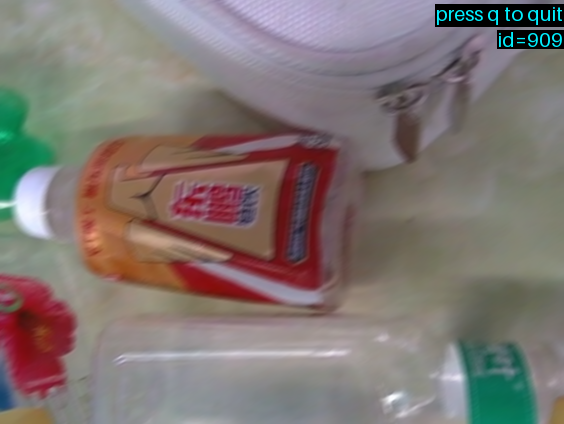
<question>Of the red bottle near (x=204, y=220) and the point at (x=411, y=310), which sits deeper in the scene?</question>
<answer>the point at (x=411, y=310)</answer>
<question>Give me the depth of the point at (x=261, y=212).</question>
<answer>0.153 m</answer>
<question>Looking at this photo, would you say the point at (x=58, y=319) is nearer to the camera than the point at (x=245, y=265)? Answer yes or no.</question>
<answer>no</answer>
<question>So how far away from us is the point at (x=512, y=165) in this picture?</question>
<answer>0.190 m</answer>
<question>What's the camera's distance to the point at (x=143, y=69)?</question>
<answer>0.243 m</answer>
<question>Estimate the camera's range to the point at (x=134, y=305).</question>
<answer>0.223 m</answer>
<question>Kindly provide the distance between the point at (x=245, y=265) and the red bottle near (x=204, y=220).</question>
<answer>0.020 m</answer>
